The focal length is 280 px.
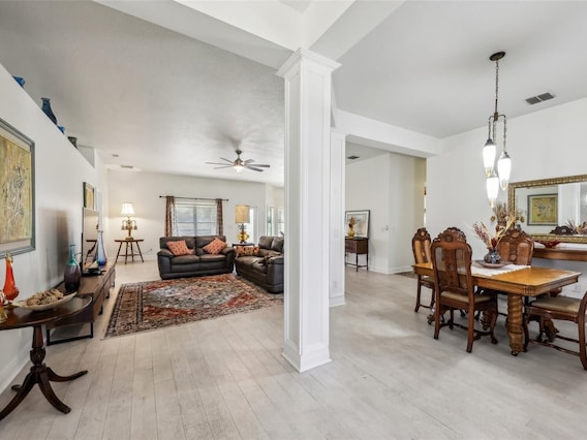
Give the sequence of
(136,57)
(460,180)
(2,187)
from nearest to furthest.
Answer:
(2,187) → (136,57) → (460,180)

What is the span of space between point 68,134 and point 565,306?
276 inches

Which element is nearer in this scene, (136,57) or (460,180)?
(136,57)

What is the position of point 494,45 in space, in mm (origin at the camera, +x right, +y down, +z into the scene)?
(1800, -1557, 2404)

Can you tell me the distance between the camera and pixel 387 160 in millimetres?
6104

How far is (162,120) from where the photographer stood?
13.7ft

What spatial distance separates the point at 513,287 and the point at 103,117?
5.32 metres

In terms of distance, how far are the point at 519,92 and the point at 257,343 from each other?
417cm

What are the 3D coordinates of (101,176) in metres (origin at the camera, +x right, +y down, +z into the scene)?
(-4.60, -1.06, 6.78)

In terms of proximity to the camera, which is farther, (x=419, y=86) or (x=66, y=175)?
(x=66, y=175)

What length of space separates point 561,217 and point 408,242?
9.63 ft

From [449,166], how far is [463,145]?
43 cm

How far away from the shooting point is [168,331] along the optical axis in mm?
2968

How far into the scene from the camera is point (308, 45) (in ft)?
6.96

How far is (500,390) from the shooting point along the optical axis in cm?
185

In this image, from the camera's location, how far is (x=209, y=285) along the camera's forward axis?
4.96m

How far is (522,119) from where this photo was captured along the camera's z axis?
3.99m

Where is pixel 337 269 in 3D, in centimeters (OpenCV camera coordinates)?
(65, 72, 402)

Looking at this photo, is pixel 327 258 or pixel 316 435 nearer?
pixel 316 435

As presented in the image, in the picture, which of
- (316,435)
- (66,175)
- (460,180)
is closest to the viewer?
(316,435)

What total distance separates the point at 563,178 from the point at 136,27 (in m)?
5.18

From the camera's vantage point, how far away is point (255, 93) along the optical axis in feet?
10.9

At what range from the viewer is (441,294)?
8.87 ft
